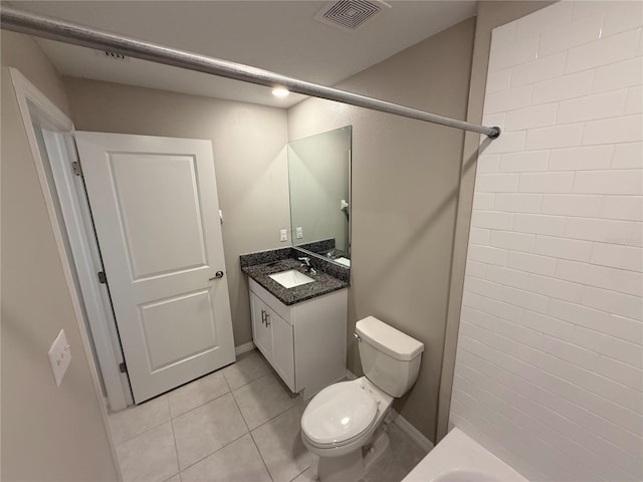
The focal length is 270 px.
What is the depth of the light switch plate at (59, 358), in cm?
84.0
